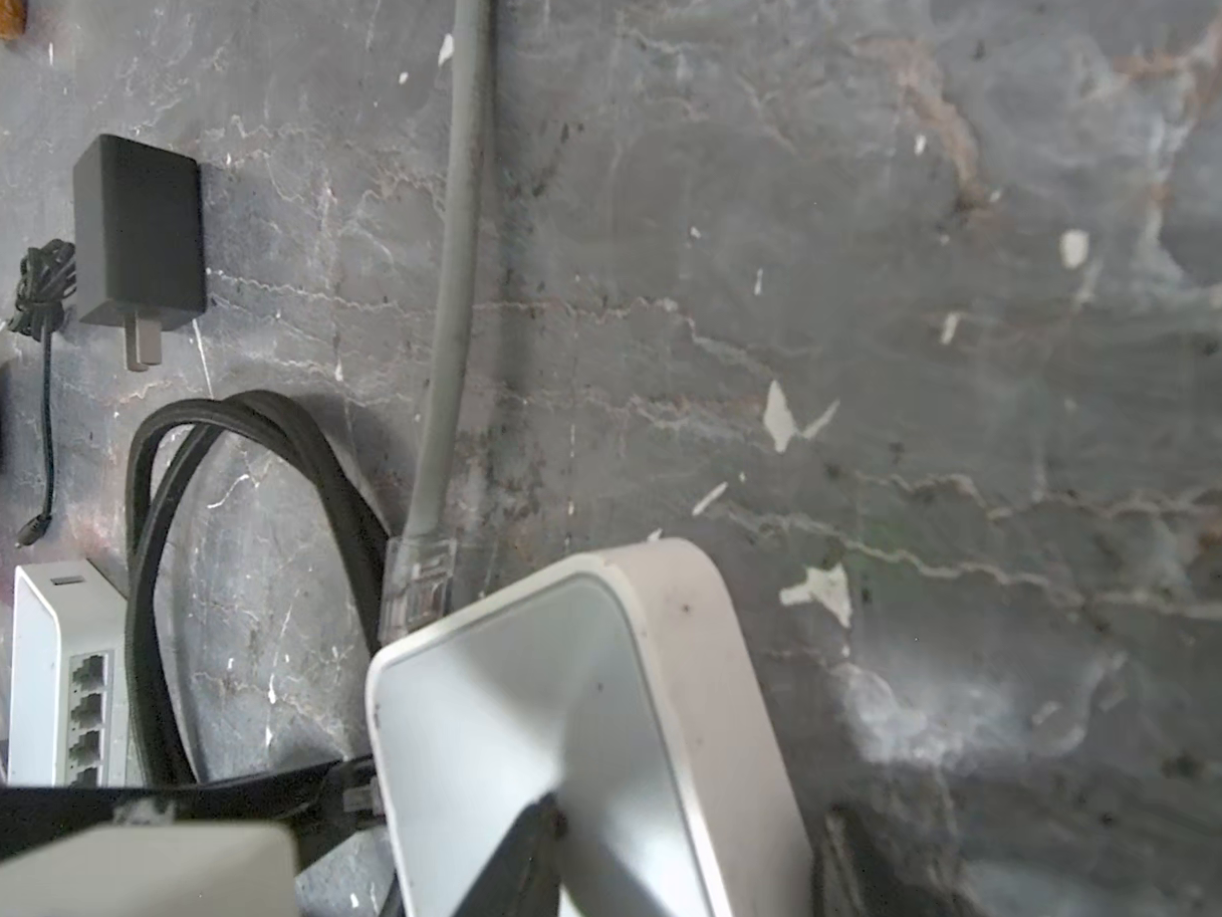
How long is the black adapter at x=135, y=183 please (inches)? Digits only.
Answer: 2.9
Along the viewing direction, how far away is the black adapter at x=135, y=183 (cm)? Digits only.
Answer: 21.0
